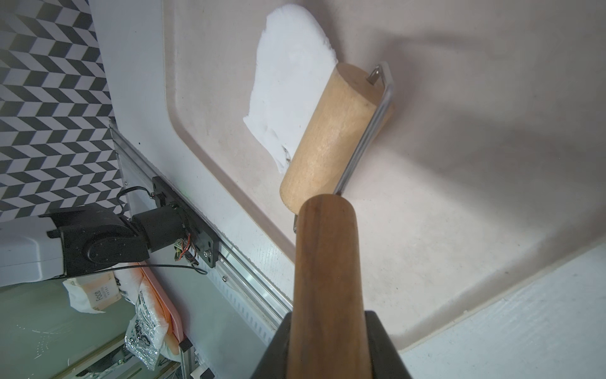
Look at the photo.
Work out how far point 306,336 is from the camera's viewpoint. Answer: Roughly 6.5 centimetres
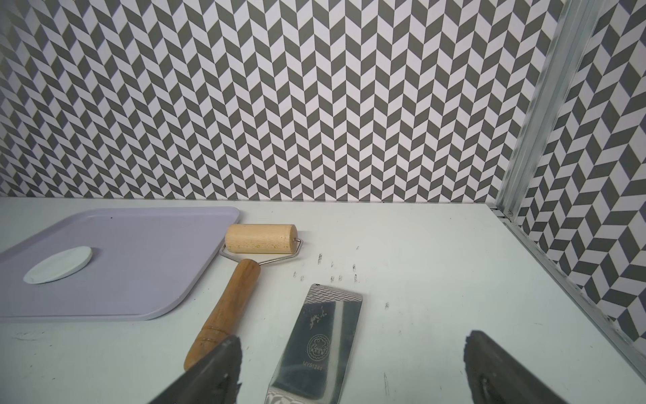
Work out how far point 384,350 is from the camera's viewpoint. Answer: Roughly 22.2 centimetres
